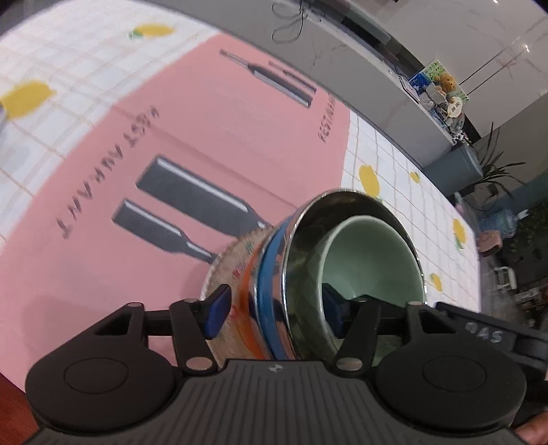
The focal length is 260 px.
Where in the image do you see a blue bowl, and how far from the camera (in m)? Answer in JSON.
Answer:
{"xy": [271, 274], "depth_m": 0.112}

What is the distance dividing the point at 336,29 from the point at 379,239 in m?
1.572

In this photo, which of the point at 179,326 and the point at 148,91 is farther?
the point at 148,91

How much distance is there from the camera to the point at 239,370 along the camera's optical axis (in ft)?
0.189

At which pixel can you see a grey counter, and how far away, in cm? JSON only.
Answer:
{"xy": [343, 68], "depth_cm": 120.5}

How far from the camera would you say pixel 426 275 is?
380 millimetres

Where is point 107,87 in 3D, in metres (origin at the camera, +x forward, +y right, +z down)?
(0.224, -0.203, -0.172)

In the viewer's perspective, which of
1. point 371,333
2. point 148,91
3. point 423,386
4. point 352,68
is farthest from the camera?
point 352,68

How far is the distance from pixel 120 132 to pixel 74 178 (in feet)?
0.231

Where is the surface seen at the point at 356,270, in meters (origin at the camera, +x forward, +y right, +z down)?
(0.170, 0.057, 0.029)

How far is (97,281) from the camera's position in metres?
0.164

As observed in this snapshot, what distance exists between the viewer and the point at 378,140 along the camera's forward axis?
0.465m

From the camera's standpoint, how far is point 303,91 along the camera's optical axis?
15.77 inches

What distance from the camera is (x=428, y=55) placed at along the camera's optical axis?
1.124 meters

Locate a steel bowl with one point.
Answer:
[308, 246]

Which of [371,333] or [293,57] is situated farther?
[293,57]

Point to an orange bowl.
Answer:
(244,291)

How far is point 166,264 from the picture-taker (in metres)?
0.199

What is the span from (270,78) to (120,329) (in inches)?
16.34

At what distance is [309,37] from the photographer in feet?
3.567

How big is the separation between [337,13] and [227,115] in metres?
1.523

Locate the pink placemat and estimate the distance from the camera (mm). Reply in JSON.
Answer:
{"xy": [212, 144], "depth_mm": 267}

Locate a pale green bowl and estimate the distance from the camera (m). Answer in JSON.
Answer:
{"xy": [373, 260], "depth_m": 0.167}
